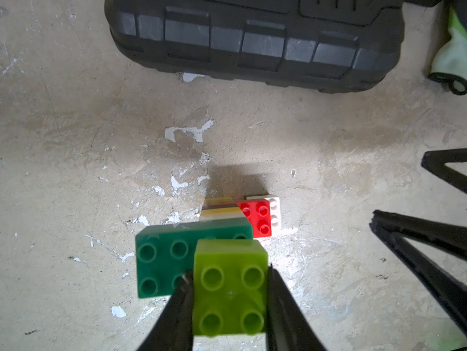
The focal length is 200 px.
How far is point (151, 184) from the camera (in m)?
0.24
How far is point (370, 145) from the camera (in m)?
0.27
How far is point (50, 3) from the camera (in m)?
0.23
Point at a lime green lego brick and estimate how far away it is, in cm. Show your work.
Pixel: (230, 271)
Edges: (194, 286), (266, 289)
Apparent span = √((266 − 194)² + (289 − 286)²) = 72 px
Real span ≈ 2.9 cm
Distance from the camera = focal length × real span ÷ apparent span = 200 × 2.9 ÷ 72 = 8.1 cm
